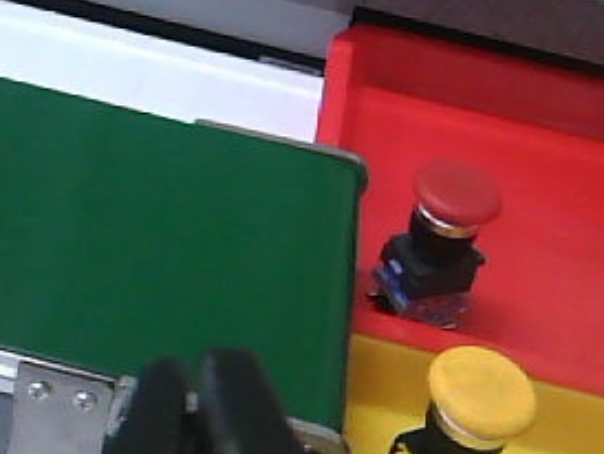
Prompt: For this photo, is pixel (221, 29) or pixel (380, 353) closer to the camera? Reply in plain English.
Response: Pixel (380, 353).

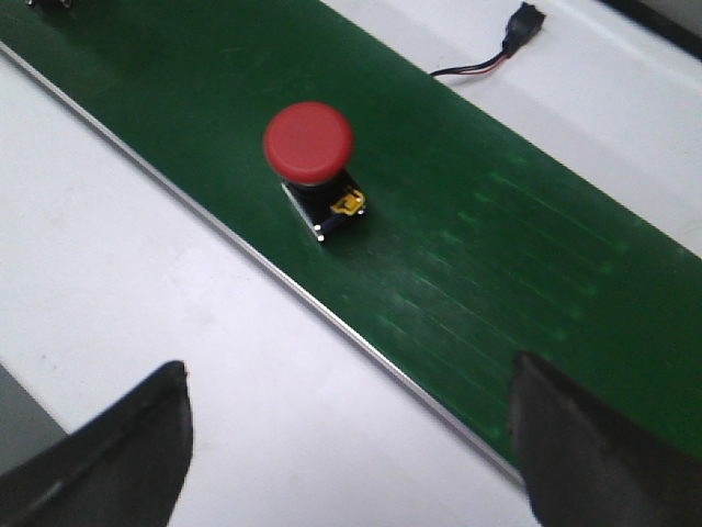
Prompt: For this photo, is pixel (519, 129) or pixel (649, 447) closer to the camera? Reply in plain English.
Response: Pixel (649, 447).

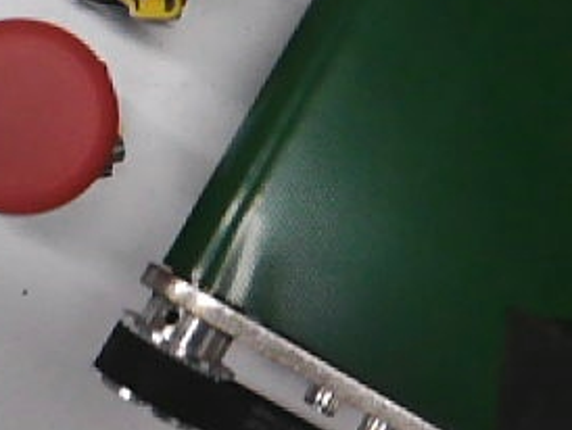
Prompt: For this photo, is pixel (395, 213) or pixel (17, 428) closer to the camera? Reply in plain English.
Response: Pixel (395, 213).

